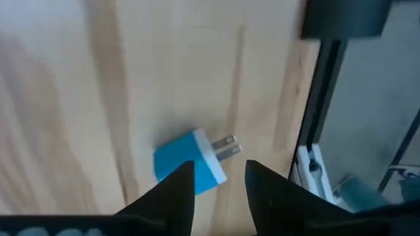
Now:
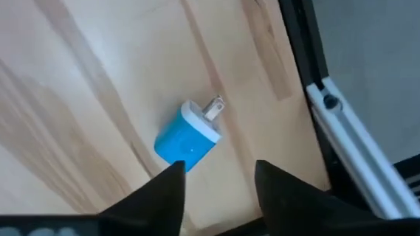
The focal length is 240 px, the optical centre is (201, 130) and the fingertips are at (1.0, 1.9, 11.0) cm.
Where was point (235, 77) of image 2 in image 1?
[250, 120]
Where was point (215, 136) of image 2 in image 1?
[221, 176]
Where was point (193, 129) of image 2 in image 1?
[201, 158]
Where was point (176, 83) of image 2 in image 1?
[194, 108]
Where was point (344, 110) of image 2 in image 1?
[322, 178]
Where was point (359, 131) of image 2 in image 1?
[328, 199]
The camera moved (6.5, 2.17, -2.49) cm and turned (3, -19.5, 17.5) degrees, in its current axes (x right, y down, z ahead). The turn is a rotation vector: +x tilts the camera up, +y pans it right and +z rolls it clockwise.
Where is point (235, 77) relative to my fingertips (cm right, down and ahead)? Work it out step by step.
Match in image 1: (250, 120)
Lens distortion: small
With the camera's turn undone = (250, 120) rotated by (-3, 19.5, -17.5) degrees = (339, 102)
Parallax in x = 339 - 235 = 104 px
Pixels from centre = 339 - 201 = 138 px
Depth = (focal length * move right - pixels from centre * move ahead) / parallax = (240 * 6.5 - 138 * (-2.49)) / 104 = (1560 - (-343.62)) / 104 = 1903.62 / 104 = 18.3 cm
Right of the camera = (x - centre x) * depth / focal length = (235 - 201) * 18.3 / 240 = 2.6 cm
Down from the camera = (y - centre y) * depth / focal length = (77 - 130) * 18.3 / 240 = -4.0 cm
Offset = (right, down, depth) - fingertips = (2.6, -4.0, 18.3) - (1.0, 1.9, 11.0) = (1.6, -5.9, 7.3) cm
Would the fingertips close on that exact spot? no
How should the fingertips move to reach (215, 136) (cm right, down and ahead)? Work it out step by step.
Match in image 1: (221, 176)
Lens distortion: small
With the camera's turn undone = (221, 176) rotated by (-3, 19.5, -17.5) degrees = (326, 172)
Parallax in x = 326 - 215 = 111 px
Pixels from centre = 326 - 201 = 125 px
Depth = (focal length * move right - pixels from centre * move ahead) / parallax = (240 * 6.5 - 125 * (-2.49)) / 111 = (1560 - (-311.25)) / 111 = 1871.25 / 111 = 16.9 cm
Right of the camera = (x - centre x) * depth / focal length = (215 - 201) * 16.9 / 240 = 1.0 cm
Down from the camera = (y - centre y) * depth / focal length = (136 - 130) * 16.9 / 240 = 0.4 cm
Offset = (right, down, depth) - fingertips = (1.0, 0.4, 16.9) - (1.0, 1.9, 11.0) = (0.0, -1.5, 5.9) cm
Would the fingertips close on that exact spot? no
